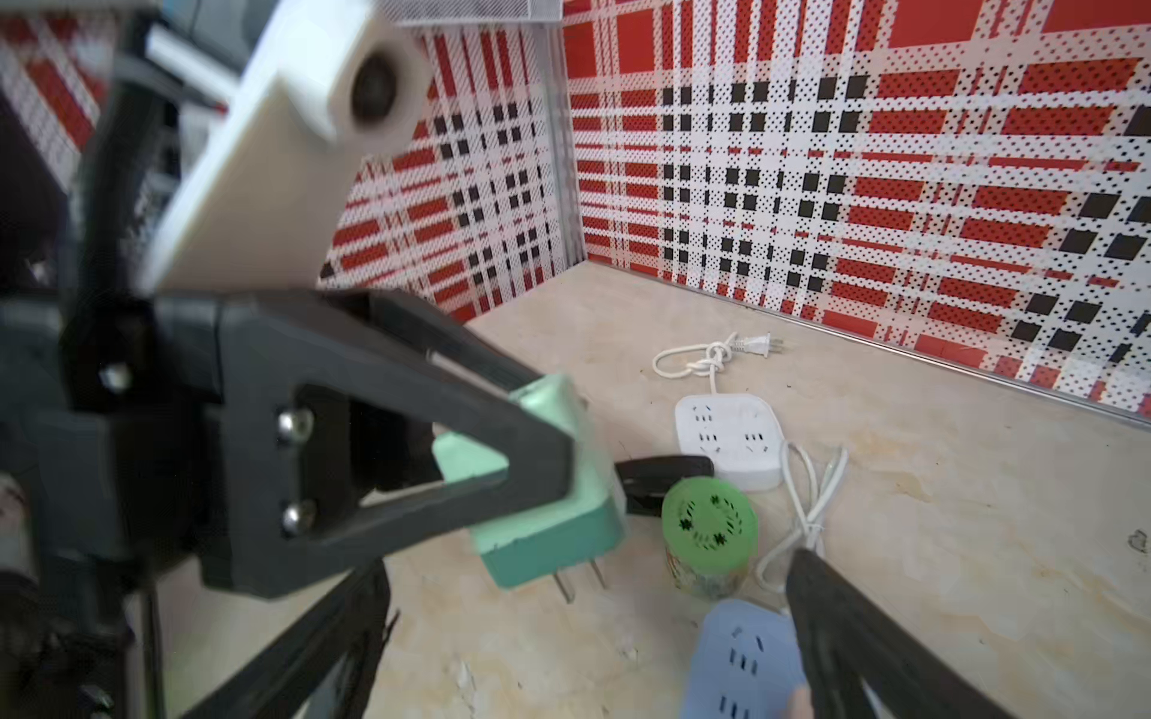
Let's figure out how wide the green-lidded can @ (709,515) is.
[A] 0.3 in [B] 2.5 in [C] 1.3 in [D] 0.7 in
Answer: [B] 2.5 in
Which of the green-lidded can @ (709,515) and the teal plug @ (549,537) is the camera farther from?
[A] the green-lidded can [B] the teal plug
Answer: [A] the green-lidded can
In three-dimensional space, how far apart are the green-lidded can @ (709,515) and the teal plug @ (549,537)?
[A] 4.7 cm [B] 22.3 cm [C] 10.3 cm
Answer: [B] 22.3 cm
